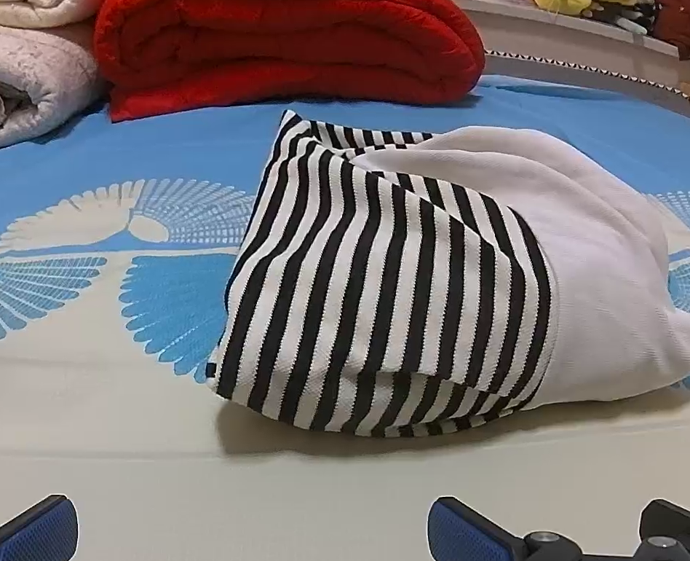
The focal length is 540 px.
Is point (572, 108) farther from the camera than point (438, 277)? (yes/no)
Yes.

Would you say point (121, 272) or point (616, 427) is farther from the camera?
That would be point (121, 272).

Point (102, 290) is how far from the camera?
It's 37.9 centimetres away.

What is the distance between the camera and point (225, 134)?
Maybe 66.7 centimetres.

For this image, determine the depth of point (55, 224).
Estimated at 47.0 centimetres.

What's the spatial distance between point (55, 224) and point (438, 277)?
Best guess: 38.1 centimetres.

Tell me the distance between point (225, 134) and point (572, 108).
I get 62.0 centimetres.

